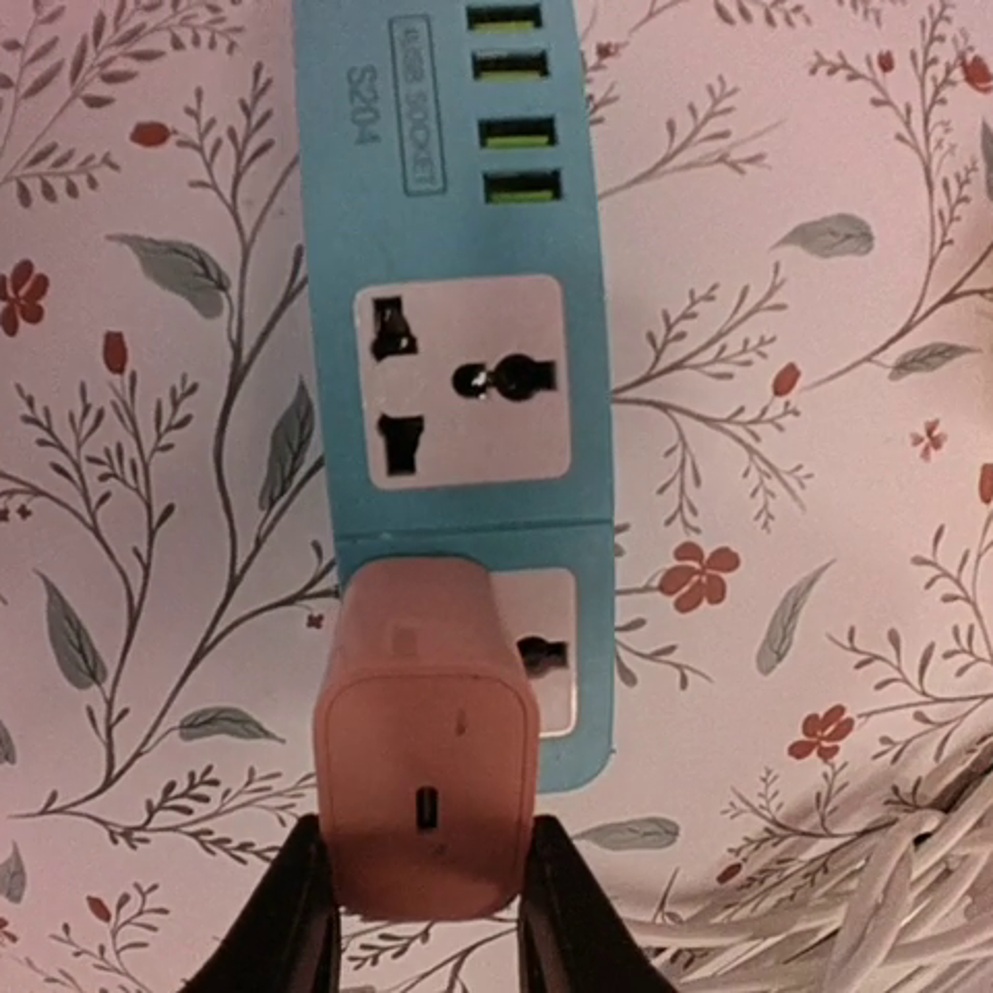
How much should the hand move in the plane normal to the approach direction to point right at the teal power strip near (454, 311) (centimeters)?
right by 0.4 cm, then up by 6.6 cm
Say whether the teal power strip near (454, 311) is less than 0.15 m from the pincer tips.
yes
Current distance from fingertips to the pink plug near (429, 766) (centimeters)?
2.3 cm
